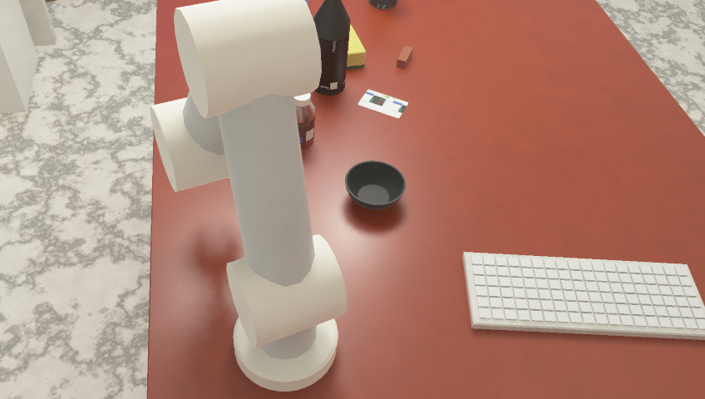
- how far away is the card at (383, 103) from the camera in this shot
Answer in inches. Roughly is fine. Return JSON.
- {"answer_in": 49}
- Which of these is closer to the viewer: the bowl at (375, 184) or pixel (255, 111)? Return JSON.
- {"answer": "pixel (255, 111)"}
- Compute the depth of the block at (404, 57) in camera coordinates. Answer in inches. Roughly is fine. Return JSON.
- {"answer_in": 52}
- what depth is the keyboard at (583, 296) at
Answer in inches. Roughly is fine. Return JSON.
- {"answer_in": 38}
